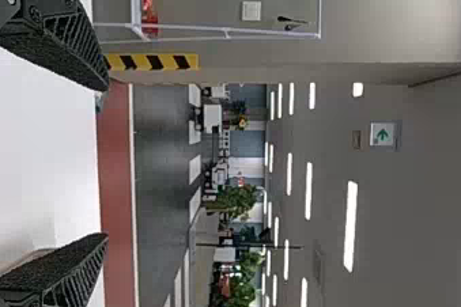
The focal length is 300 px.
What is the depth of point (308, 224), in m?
6.61
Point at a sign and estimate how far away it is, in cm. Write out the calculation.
Pixel: (384, 129)
Opposite edges: (370, 135), (396, 135)
Size in the image = 396 − 370 = 26 px
Real size ≈ 25.6 cm
Depth = focal length × real size / size in the image = 300 × 25.6 / 26 = 295.4 cm
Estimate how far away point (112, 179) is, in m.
2.63
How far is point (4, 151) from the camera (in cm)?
34.4
